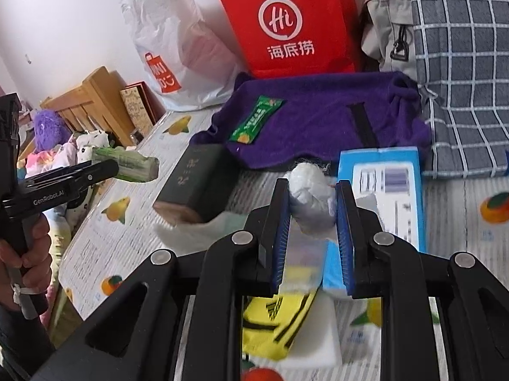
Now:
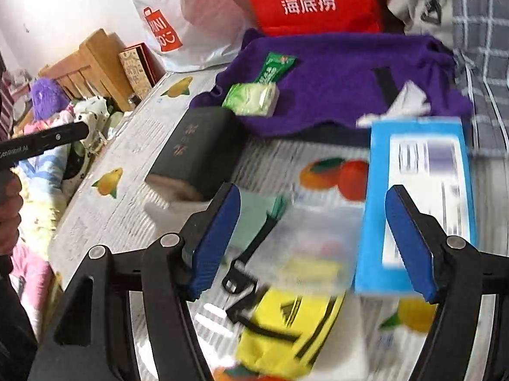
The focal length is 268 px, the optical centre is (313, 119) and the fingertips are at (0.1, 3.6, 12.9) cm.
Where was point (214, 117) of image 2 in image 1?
[211, 153]
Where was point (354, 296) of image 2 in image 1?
[325, 295]
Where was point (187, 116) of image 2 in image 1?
[188, 152]
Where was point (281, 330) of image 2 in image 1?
[265, 323]
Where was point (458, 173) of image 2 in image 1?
[410, 193]
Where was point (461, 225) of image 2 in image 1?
[411, 236]
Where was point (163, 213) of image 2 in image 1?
[170, 233]
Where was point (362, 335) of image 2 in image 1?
[334, 329]
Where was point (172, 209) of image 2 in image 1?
[178, 230]
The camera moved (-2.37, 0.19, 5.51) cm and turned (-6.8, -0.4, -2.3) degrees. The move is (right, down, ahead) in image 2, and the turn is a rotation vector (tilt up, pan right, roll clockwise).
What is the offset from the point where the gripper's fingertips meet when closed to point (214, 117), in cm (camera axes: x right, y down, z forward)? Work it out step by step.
Same point in image 1: (211, 153)
Lens distortion: small
With the camera's turn undone = (211, 153) rotated by (6.8, 0.4, 2.3) degrees = (213, 117)
Parallax in x = 213 - 214 = -1 px, too small to triangulate
Depth ≈ 30.4 cm
Right of the camera ≈ -11.8 cm
Down from the camera ≈ -0.2 cm
From the fingertips = (right, down, depth) - fingertips = (-11.8, -0.2, 30.4) - (0.1, 3.6, 12.9) = (-11.9, -3.8, 17.5) cm
Between the fingers? no
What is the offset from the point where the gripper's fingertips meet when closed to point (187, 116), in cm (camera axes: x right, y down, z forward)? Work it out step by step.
Same point in image 1: (188, 152)
Lens distortion: too large to triangulate
Depth ≈ 31.9 cm
Right of the camera ≈ -16.2 cm
Down from the camera ≈ -0.4 cm
From the fingertips = (right, down, depth) - fingertips = (-16.2, -0.4, 31.9) - (0.1, 3.6, 12.9) = (-16.3, -4.0, 19.0) cm
Between the fingers? no
